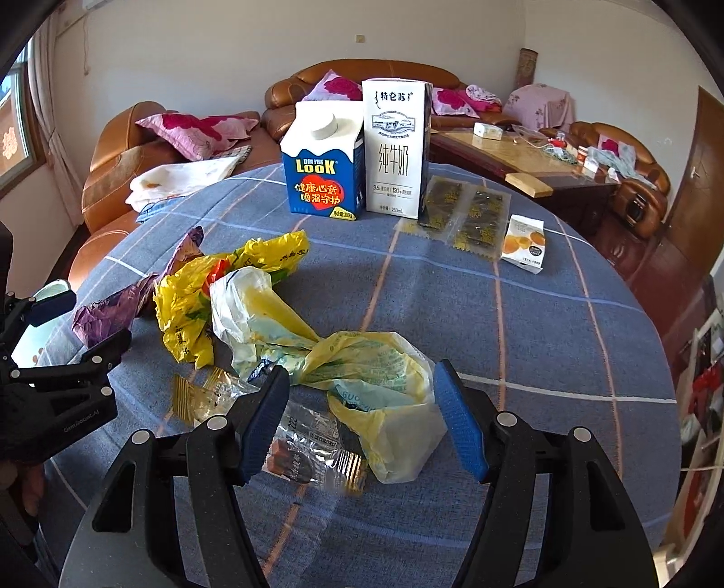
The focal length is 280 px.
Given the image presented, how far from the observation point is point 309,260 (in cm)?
21.8

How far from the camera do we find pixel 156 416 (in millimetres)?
124

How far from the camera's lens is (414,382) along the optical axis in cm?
12.6

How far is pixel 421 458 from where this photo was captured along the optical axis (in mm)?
107

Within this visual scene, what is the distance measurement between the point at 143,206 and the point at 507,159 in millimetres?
1398

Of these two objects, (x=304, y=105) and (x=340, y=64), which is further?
(x=340, y=64)

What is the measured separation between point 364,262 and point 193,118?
5.129 feet

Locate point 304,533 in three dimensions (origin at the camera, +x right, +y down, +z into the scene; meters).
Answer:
(-0.024, 0.106, 0.090)

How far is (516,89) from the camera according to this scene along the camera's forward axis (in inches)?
104.05

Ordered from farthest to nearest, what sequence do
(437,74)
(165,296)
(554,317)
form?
(437,74) > (554,317) > (165,296)

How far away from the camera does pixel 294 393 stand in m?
0.141

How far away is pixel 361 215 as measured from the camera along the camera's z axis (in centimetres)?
26.2

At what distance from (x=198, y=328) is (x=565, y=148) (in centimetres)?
198.7

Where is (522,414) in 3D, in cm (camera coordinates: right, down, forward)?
(9.1, 6.5, 12.5)

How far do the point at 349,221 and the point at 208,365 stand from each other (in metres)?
0.175

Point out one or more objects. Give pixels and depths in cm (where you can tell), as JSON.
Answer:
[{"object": "yellow bag", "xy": [190, 294], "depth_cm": 14.6}, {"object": "pale yellow-white plastic bag", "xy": [385, 375], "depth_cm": 13.0}, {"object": "clear snack wrapper", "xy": [312, 447]}, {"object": "small box", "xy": [522, 244], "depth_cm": 20.2}, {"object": "purple wrapper", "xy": [113, 311]}, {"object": "blue LOOK carton", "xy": [324, 177], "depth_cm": 23.7}]

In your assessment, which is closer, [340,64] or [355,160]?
[355,160]

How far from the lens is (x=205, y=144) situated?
109.9 cm
